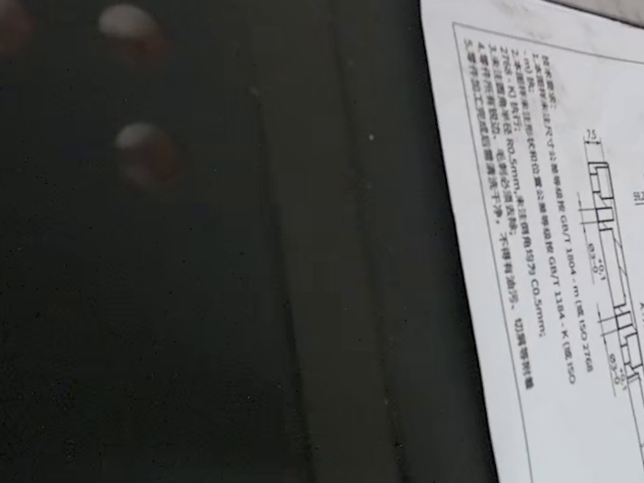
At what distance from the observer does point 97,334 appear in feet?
0.27

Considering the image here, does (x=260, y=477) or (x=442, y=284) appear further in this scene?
(x=442, y=284)

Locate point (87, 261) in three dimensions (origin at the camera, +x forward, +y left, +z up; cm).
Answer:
(8.4, 2.7, -0.2)

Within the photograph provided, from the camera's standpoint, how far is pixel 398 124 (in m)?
0.11

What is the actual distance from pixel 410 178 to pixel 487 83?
0.102ft

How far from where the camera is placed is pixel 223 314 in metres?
0.09

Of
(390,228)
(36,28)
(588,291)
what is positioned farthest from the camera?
(588,291)

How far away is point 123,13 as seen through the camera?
3.62 inches

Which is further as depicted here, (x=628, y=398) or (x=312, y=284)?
(x=628, y=398)

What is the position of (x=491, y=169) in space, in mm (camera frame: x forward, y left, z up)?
(124, -36, 14)

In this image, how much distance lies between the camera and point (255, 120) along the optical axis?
0.325ft

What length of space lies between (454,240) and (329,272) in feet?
0.09

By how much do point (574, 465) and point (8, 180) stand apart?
0.11 meters

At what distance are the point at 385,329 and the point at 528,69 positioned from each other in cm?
7.0

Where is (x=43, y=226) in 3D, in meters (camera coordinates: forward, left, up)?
(0.083, 0.031, 0.001)

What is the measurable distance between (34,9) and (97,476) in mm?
53

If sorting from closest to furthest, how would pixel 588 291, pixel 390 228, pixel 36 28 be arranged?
pixel 36 28
pixel 390 228
pixel 588 291

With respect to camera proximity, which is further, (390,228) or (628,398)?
(628,398)

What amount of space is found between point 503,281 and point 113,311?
71 millimetres

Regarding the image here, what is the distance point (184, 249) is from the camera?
0.296 ft

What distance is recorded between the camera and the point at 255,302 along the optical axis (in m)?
0.09

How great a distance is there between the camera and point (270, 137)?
0.10 metres

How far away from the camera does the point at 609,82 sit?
151mm
